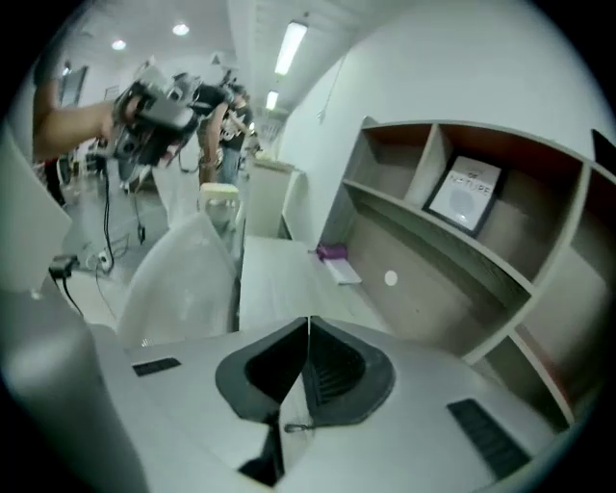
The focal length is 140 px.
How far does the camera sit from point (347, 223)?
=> 662 millimetres
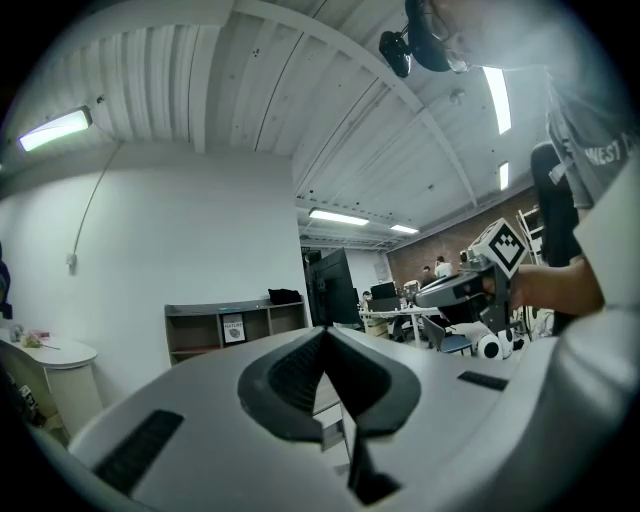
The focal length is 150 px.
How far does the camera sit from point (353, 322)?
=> 1267 millimetres
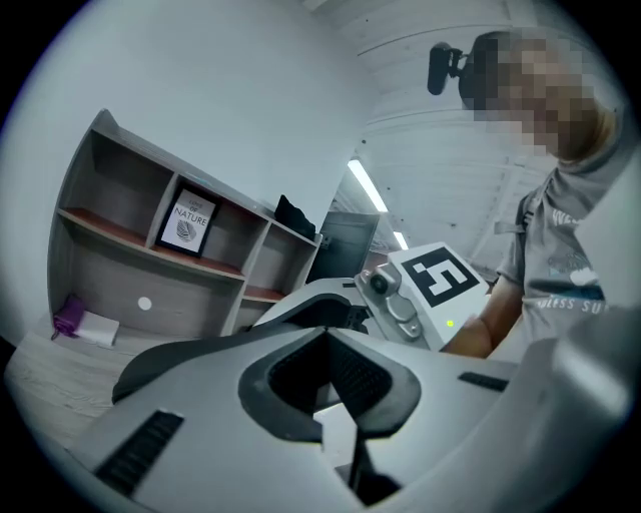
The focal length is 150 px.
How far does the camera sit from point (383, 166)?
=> 2013 millimetres
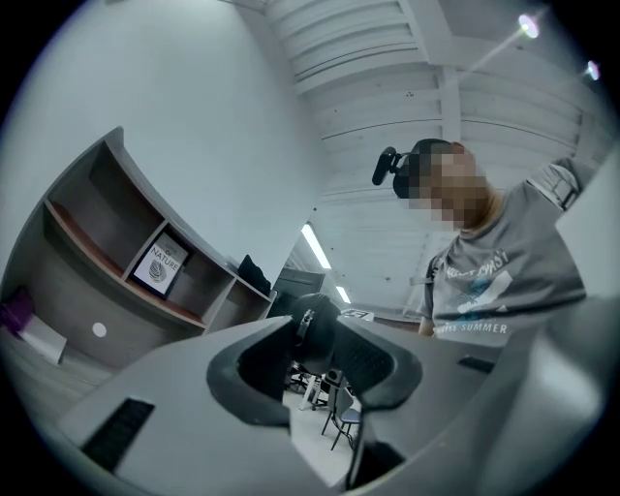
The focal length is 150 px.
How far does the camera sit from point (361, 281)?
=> 3727 millimetres
